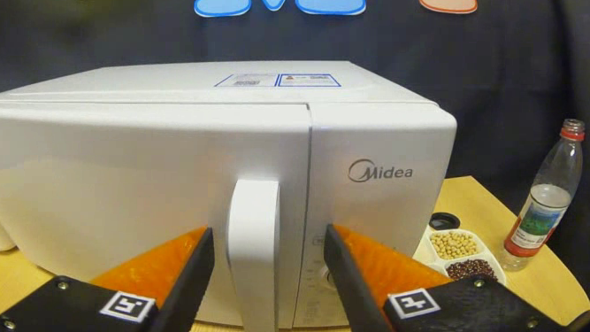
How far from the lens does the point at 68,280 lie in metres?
0.071

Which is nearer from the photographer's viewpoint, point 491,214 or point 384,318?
point 384,318

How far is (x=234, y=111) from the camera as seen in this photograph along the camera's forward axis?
0.113 metres

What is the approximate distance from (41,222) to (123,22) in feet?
1.710

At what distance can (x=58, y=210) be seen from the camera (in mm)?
141

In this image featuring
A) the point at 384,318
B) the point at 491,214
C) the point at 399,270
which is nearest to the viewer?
the point at 384,318

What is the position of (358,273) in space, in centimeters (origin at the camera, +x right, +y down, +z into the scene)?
(2.5, 4.8, 10.4)

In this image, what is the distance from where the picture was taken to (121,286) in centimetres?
8.4

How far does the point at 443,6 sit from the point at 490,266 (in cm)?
54.4

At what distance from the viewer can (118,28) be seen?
45.7 cm

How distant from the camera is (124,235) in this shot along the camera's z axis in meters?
0.146

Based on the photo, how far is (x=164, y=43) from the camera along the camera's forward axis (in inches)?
18.90

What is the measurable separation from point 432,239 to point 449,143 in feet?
0.900

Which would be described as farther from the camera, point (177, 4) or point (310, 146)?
point (177, 4)

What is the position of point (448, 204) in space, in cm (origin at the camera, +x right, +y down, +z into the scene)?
(24.1, 7.8, 41.0)

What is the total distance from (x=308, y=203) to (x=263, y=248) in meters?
0.031

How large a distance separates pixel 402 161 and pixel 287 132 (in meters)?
0.051

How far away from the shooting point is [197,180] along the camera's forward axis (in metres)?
0.122

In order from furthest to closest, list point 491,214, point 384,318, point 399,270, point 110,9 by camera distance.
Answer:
point 110,9, point 491,214, point 399,270, point 384,318

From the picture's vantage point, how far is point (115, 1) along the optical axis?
42.9cm

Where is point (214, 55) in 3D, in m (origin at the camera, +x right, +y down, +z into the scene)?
(-0.152, -0.237, 0.495)

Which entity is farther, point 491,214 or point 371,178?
point 491,214

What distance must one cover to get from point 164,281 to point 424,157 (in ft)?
0.385
